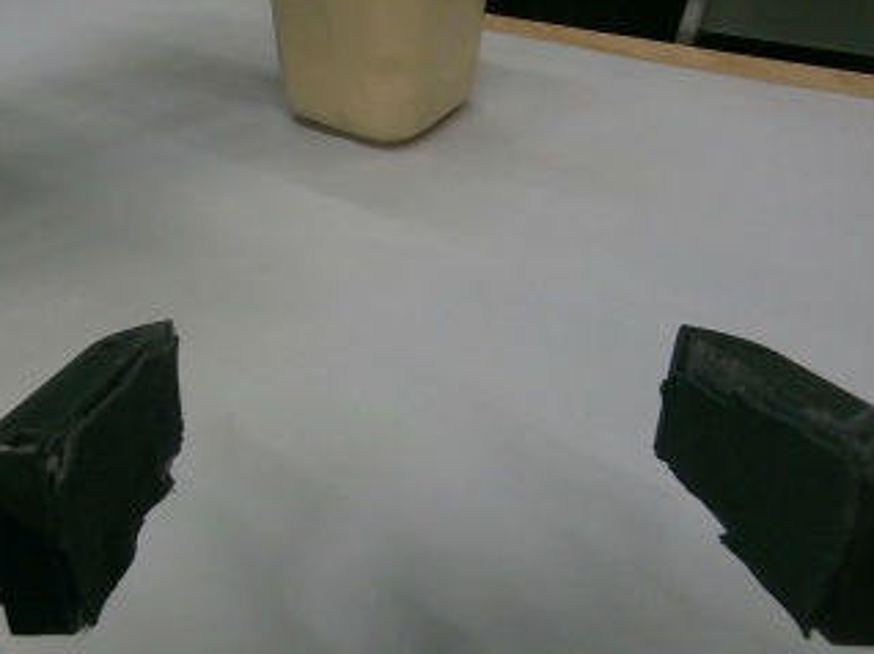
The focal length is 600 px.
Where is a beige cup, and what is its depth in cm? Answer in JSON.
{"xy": [377, 50], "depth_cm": 25.4}
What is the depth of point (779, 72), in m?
0.384
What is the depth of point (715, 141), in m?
0.285
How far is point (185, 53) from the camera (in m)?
0.399
